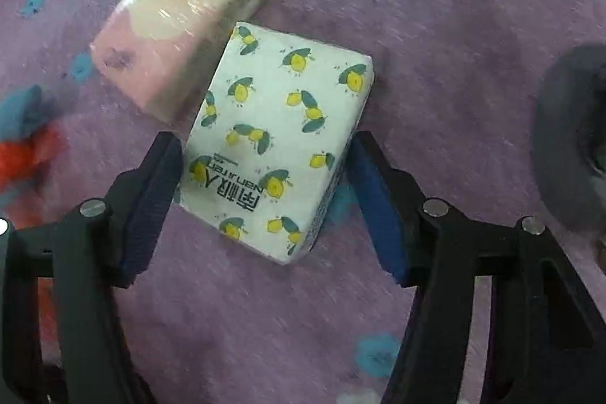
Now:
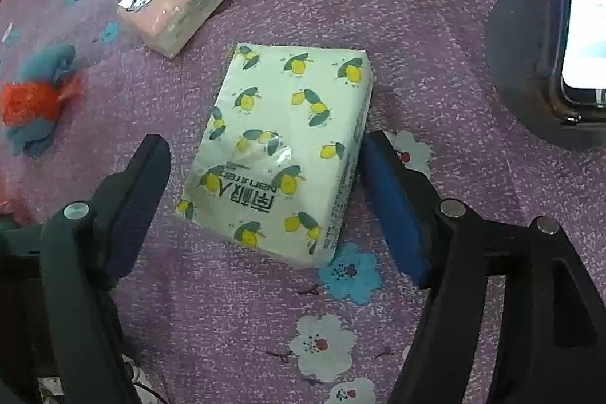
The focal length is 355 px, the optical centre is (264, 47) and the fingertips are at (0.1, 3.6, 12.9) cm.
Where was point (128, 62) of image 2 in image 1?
[112, 119]
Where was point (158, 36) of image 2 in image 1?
[150, 104]
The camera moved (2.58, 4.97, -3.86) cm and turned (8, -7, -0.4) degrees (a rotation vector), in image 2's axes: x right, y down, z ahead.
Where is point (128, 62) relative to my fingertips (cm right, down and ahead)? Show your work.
Same point in image 1: (112, 119)
Lens distortion: large, but it mostly cancels out here
Corrected for the turn = (112, 119) rotated by (-8, 7, 0.4) degrees = (156, 167)
Shift in y = 167 - 62 = 105 px
Pixels from centre = 167 - 47 = 120 px
Depth = (focal length * move down - pixels from centre * move ahead) / shift = (355 * 4.97 - 120 * (-3.86)) / 105 = (1764.35 - (-463.2)) / 105 = 2227.55 / 105 = 21.2 cm
Right of the camera ≈ -8.5 cm
Down from the camera ≈ 1.0 cm
From the fingertips = (right, down, depth) - fingertips = (-8.5, 1.0, 21.2) - (0.1, 3.6, 12.9) = (-8.6, -2.6, 8.3) cm
Is that point where the fingertips would close? no
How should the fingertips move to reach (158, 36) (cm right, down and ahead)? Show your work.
Same point in image 1: (150, 104)
Lens distortion: small
Corrected for the turn = (150, 104) rotated by (-8, 7, 0.4) degrees = (193, 153)
Shift in y = 153 - 36 = 117 px
Pixels from centre = 153 - 47 = 106 px
Depth = (focal length * move down - pixels from centre * move ahead) / shift = (355 * 4.97 - 106 * (-3.86)) / 117 = (1764.35 - (-409.16)) / 117 = 2173.51 / 117 = 18.6 cm
Right of the camera ≈ -5.7 cm
Down from the camera ≈ -0.6 cm
From the fingertips = (right, down, depth) - fingertips = (-5.7, -0.6, 18.6) - (0.1, 3.6, 12.9) = (-5.8, -4.2, 5.7) cm
Is that point where the fingertips would close? no
